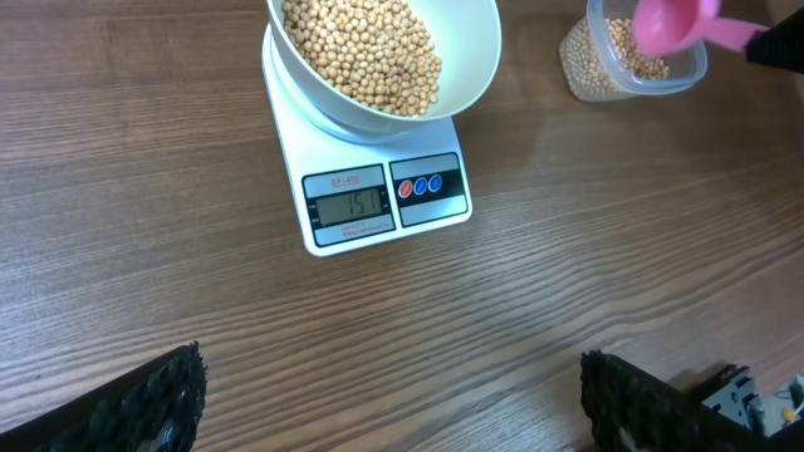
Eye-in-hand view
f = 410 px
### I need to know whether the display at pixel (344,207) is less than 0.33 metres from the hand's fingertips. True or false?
True

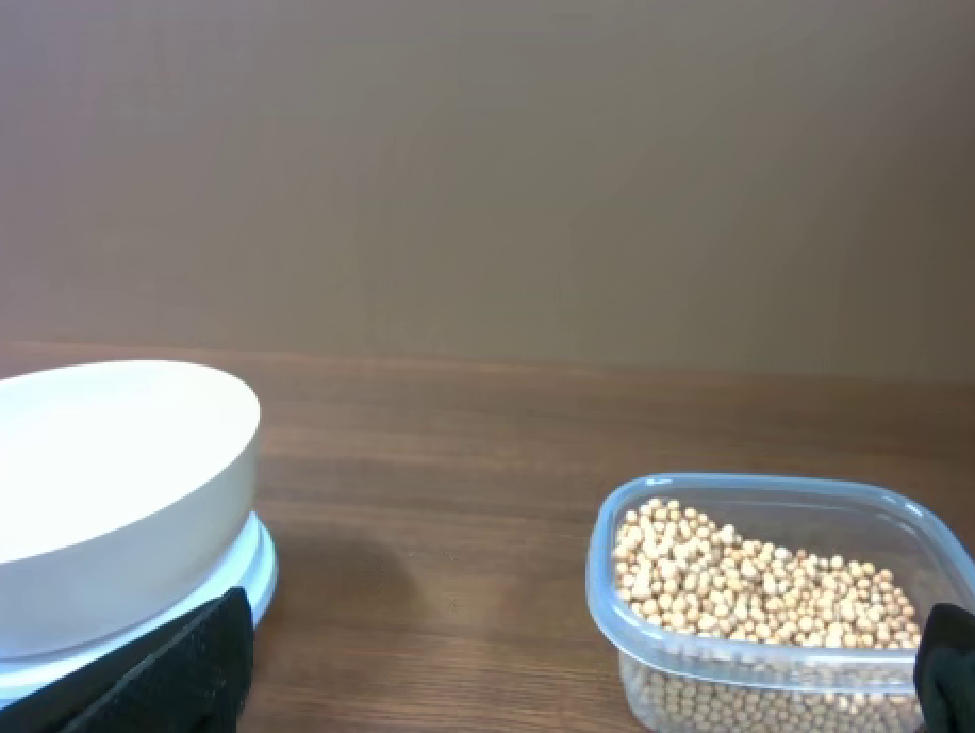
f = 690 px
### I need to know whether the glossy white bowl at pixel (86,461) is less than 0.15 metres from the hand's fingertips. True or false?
False

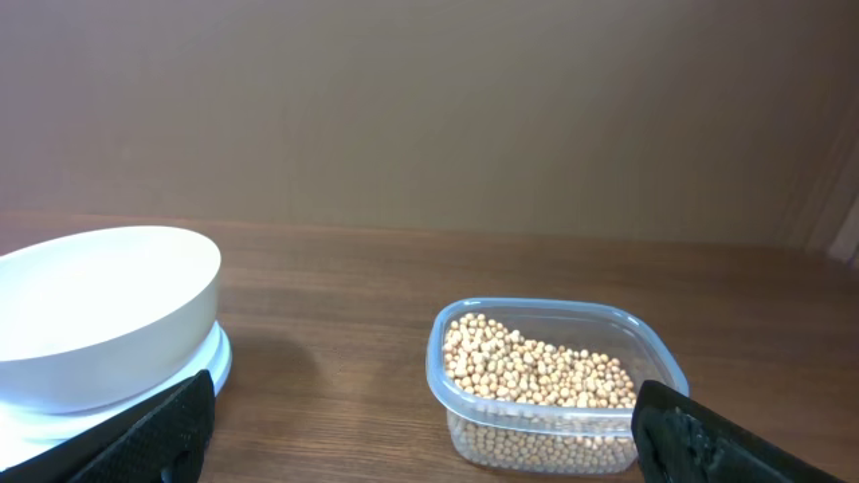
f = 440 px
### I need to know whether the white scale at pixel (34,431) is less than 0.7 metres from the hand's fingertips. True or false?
True

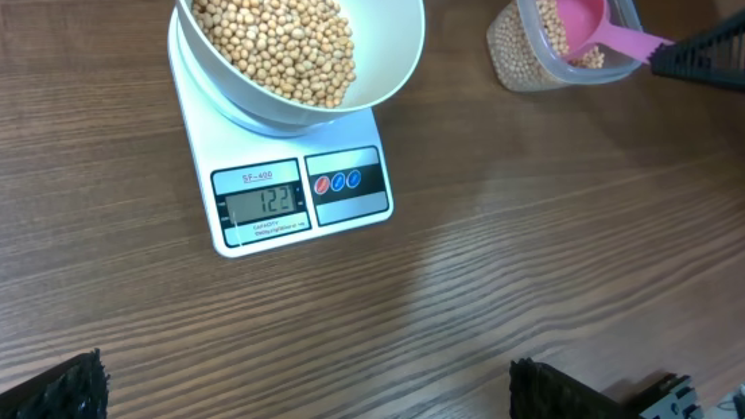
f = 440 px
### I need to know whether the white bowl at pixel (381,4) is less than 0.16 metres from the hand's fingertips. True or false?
False

